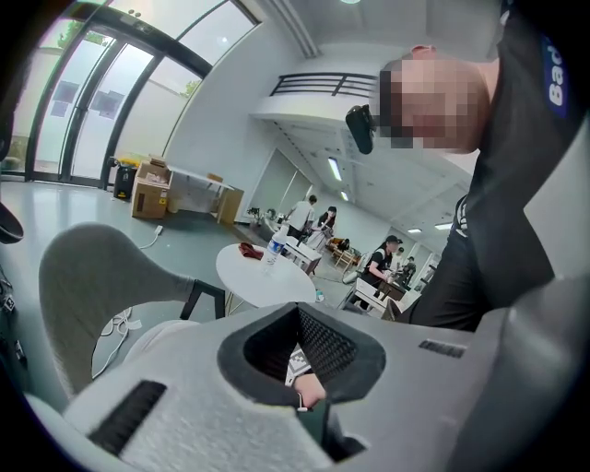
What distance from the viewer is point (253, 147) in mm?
2862

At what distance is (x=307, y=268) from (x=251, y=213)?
2.929 meters

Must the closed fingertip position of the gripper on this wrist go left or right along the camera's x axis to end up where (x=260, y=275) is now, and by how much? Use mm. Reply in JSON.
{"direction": "left", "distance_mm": 155}

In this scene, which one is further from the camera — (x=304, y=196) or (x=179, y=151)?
(x=304, y=196)

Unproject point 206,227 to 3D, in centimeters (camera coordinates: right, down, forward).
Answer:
(-151.6, -13.7, 211.7)

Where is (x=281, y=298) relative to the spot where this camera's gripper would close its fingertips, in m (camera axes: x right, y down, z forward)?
(-0.060, 0.177, 0.372)

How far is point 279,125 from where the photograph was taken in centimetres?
290.5

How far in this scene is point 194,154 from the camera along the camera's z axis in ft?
6.466

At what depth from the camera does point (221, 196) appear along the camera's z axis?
2710mm

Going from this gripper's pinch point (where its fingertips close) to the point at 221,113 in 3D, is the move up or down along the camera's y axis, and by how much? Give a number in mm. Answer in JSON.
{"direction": "up", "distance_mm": 2276}

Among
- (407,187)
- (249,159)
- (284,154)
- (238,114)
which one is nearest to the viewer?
(238,114)

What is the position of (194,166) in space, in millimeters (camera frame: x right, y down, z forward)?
(-1859, -1273, 2087)

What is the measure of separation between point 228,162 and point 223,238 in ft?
5.501

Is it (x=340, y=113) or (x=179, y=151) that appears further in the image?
(x=179, y=151)

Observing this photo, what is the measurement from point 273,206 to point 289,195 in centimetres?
82.0

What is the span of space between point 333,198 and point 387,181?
9.072 ft

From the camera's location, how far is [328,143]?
8.964ft

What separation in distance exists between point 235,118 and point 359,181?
350.1cm

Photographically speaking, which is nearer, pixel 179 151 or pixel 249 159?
pixel 179 151

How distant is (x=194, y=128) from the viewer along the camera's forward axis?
1.712 meters

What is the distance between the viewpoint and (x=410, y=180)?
7.155 ft

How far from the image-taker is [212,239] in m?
1.910

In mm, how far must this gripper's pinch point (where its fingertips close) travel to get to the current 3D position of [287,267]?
650

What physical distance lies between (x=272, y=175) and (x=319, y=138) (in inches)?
68.42

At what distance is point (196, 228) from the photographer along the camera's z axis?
1.902 m

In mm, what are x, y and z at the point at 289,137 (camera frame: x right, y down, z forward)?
(-165, -2675, 3364)

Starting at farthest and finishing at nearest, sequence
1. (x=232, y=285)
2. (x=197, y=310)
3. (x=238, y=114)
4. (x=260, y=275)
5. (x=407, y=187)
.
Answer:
(x=407, y=187)
(x=238, y=114)
(x=197, y=310)
(x=260, y=275)
(x=232, y=285)
